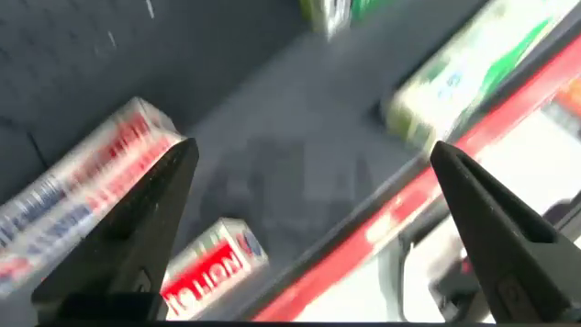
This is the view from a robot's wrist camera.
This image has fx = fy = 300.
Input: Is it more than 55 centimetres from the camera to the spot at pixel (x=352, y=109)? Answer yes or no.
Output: No
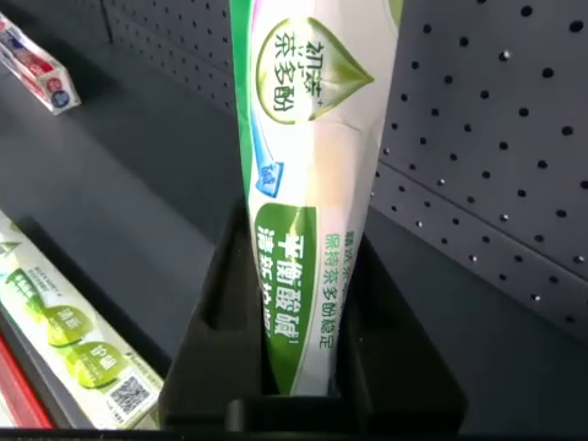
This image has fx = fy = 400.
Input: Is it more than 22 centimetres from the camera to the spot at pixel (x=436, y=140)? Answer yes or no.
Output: Yes
